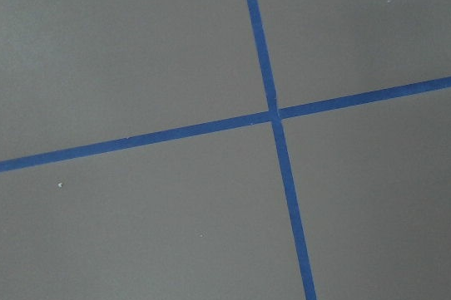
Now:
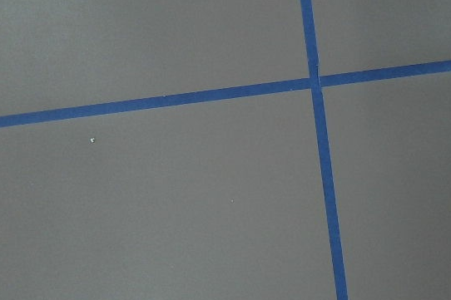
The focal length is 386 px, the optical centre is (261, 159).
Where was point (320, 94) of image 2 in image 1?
[280, 125]
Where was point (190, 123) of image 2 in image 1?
[155, 162]
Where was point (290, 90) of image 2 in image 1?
[250, 124]
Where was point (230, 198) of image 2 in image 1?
[198, 234]
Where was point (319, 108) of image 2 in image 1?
[279, 140]
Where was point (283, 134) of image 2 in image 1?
[246, 167]
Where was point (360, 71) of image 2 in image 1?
[318, 102]
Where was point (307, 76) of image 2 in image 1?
[266, 110]
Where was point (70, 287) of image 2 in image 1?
out of view
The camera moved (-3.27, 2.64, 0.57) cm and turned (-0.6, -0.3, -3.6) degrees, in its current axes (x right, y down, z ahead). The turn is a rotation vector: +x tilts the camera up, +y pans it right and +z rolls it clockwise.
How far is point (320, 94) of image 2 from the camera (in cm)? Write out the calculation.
In image 1: (280, 125)
Lens distortion: small
Corrected for the turn = (280, 125) rotated by (0.6, 0.3, 3.6) degrees = (284, 122)
Parallax in x = 284 − 320 = -36 px
Pixels from centre = 284 − 261 = 23 px
Depth = (focal length × move right − pixels from centre × move ahead) / parallax = (386 × (-3.27) − 23 × 0.57) / (-36) = (-1262.22 − 13.11) / (-36) = -1275.33 / (-36) = 35.4 cm
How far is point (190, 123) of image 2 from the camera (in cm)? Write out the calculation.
In image 1: (155, 162)
Lens distortion: small
Corrected for the turn = (155, 162) rotated by (0.6, 0.3, 3.6) degrees = (157, 151)
Parallax in x = 157 − 190 = -33 px
Pixels from centre = 157 − 261 = -104 px
Depth = (focal length × move right − pixels from centre × move ahead) / parallax = (386 × (-3.27) − (-104) × 0.57) / (-33) = (-1262.22 − (-59.28)) / (-33) = -1202.94 / (-33) = 36.5 cm
